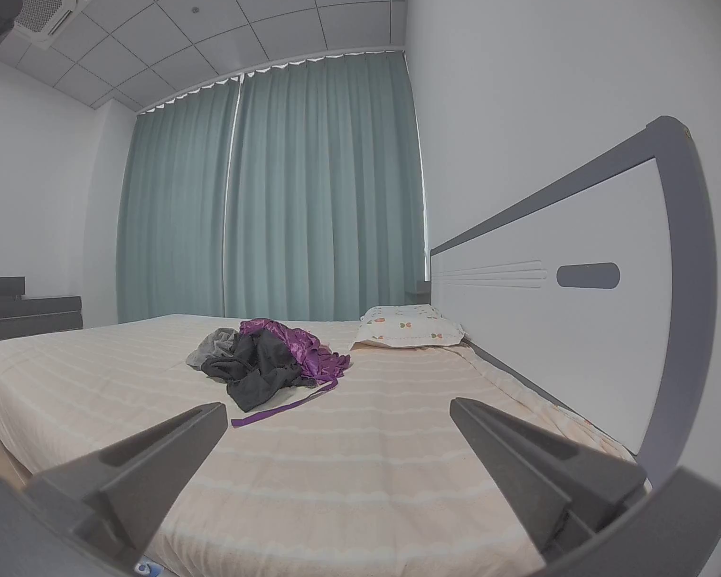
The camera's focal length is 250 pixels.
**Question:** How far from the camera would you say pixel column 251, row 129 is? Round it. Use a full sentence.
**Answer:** From where the picture was taken, pixel column 251, row 129 is about 191 centimeters away.

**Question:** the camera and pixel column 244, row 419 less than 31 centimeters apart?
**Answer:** No

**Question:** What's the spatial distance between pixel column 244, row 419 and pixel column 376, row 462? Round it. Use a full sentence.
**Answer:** The 3D distance between pixel column 244, row 419 and pixel column 376, row 462 comes to 26 centimeters.

